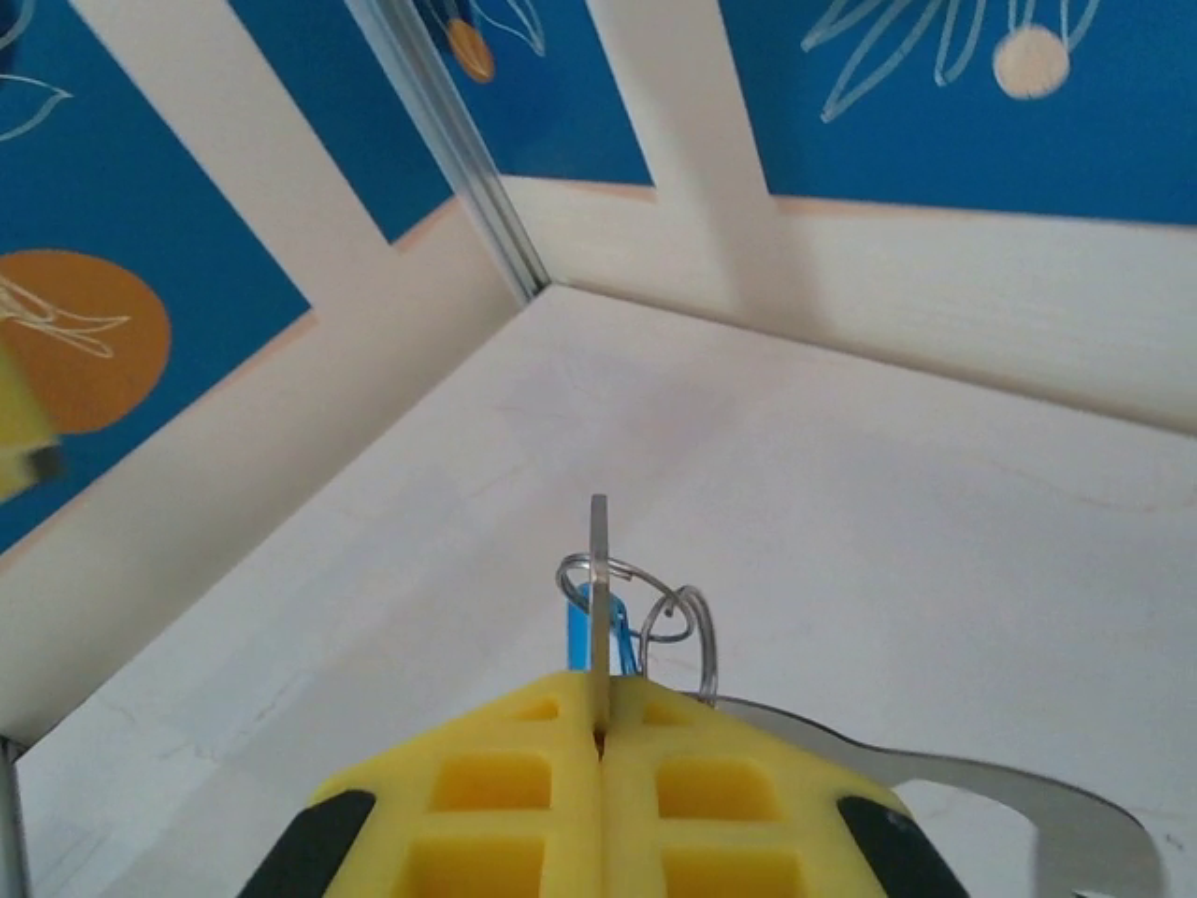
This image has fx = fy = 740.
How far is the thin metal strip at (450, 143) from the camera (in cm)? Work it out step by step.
Real size ≈ 5.5 cm
Opposite edges: (432, 154), (476, 129)
Size in pixels = √((476 - 432)² + (154 - 129)²) = 51 px
Distance = focal length × real size / size in pixels = 740 × 5.5 / 51 = 79.8 cm
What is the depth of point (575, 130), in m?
0.67
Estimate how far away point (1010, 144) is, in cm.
40.2
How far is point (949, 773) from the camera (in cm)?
35.9
